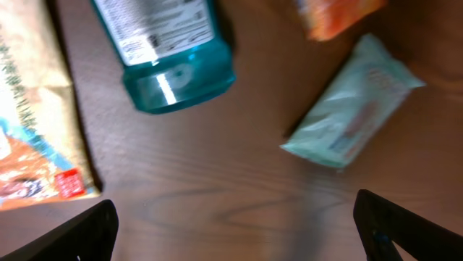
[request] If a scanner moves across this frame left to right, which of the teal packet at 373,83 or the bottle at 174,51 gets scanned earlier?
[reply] the bottle
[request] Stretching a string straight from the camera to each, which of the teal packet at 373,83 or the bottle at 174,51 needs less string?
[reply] the bottle
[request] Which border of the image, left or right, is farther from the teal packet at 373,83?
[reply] left
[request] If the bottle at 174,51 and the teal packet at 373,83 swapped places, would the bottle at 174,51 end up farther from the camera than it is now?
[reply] yes
